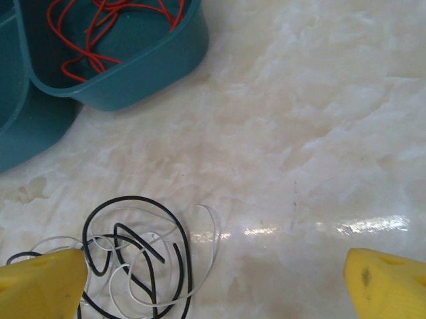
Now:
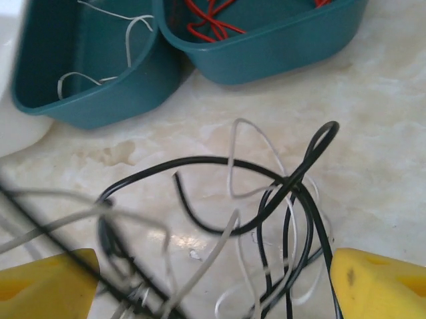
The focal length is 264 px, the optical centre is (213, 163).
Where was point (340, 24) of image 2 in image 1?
[178, 51]
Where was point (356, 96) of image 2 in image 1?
[216, 102]
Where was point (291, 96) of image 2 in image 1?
[167, 111]
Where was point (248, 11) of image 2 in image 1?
[123, 37]
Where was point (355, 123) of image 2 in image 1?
[218, 126]
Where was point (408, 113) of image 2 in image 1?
[254, 111]
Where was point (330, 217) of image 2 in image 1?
[208, 208]
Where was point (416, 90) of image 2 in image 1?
[257, 90]
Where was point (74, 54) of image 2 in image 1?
out of view
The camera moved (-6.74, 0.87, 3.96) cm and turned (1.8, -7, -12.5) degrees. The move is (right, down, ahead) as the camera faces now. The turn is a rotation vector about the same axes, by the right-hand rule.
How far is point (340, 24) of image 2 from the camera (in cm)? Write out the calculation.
Match in image 1: (178, 51)
Lens distortion: small
Without the rotation = (178, 51) rotated by (-1.8, 7, 12.5) degrees = (234, 60)
Parallax in x = 234 - 340 = -106 px
Pixels from centre = 234 - 213 = 21 px
Depth = (focal length * move right - pixels from centre * move ahead) / parallax = (264 * (-6.74) - 21 * 3.96) / (-106) = (-1779.36 - 83.16) / (-106) = -1862.52 / (-106) = 17.6 cm
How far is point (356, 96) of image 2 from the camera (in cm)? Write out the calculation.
Match in image 1: (216, 102)
Lens distortion: small
Without the rotation = (216, 102) rotated by (-1.8, 7, 12.5) degrees = (260, 116)
Parallax in x = 260 - 356 = -96 px
Pixels from centre = 260 - 213 = 47 px
Depth = (focal length * move right - pixels from centre * move ahead) / parallax = (264 * (-6.74) - 47 * 3.96) / (-96) = (-1779.36 - 186.12) / (-96) = -1965.48 / (-96) = 20.5 cm
